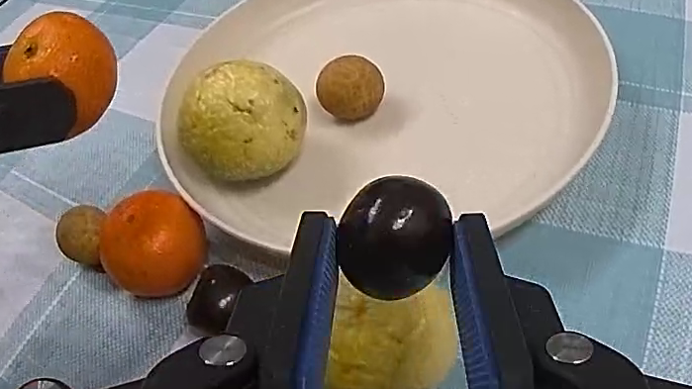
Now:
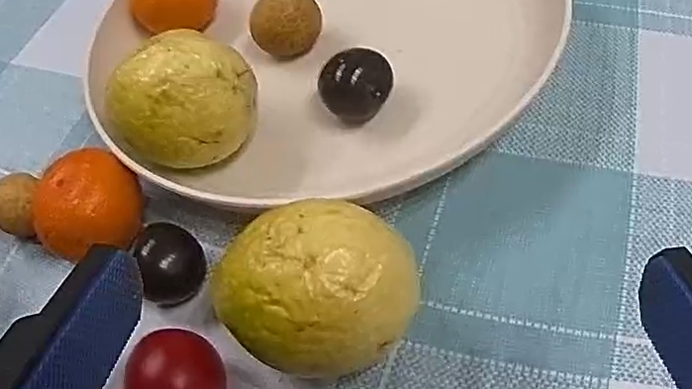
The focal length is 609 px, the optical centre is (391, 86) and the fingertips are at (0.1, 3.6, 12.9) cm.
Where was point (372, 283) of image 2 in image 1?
[415, 335]
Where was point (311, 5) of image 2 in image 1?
[374, 73]
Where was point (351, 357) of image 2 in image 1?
out of view
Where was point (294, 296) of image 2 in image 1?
[344, 341]
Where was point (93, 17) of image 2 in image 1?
[165, 64]
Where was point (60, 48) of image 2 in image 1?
[131, 90]
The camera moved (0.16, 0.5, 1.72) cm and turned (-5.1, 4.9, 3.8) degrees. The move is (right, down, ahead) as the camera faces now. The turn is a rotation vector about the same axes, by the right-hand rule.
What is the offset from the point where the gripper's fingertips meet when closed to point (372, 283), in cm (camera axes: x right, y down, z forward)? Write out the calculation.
Same point in image 1: (415, 335)
Lens distortion: too large to triangulate
Estimated depth ~ 13.9 cm
Right of the camera ~ -0.5 cm
Down from the camera ~ 4.7 cm
From the fingertips = (right, down, depth) - fingertips = (-0.5, 4.7, 13.9) - (0.1, 3.6, 12.9) = (-0.6, 1.1, 1.0) cm
Between the fingers? maybe
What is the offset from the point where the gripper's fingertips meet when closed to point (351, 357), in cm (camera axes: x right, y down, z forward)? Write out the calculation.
Same point in image 1: out of view, so can't triangulate
Estimated depth ~ 13.9 cm
Right of the camera ~ -1.0 cm
Down from the camera ~ 6.7 cm
From the fingertips = (right, down, depth) - fingertips = (-1.0, 6.7, 13.9) - (0.1, 3.6, 12.9) = (-1.1, 3.1, 1.0) cm
Between the fingers? no
